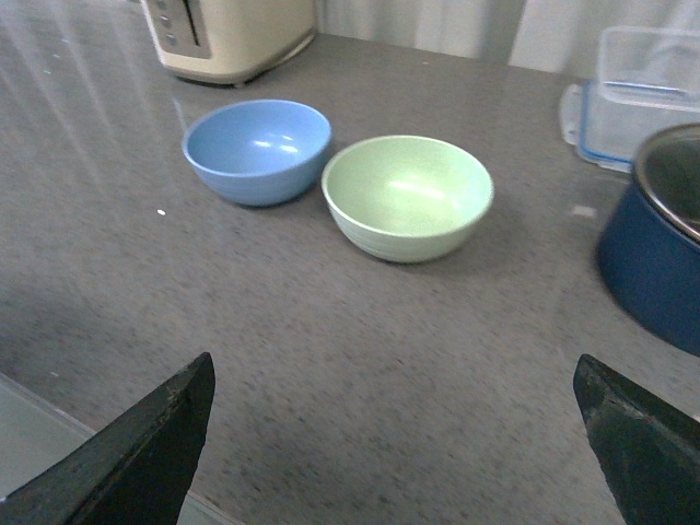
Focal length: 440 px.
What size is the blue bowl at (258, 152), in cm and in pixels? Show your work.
Actual span ≈ 12.3 cm
Edge pixels: (184, 152), (327, 152)
Span in the image = 327 - 184 = 143 px
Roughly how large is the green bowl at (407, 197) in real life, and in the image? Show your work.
Actual span ≈ 12.4 cm
Edge pixels: (326, 199), (491, 199)
Span in the image = 491 - 326 = 165 px
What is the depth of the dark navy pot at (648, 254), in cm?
30.9
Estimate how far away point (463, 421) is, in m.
0.264
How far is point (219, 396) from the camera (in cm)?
28.0
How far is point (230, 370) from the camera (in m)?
0.293
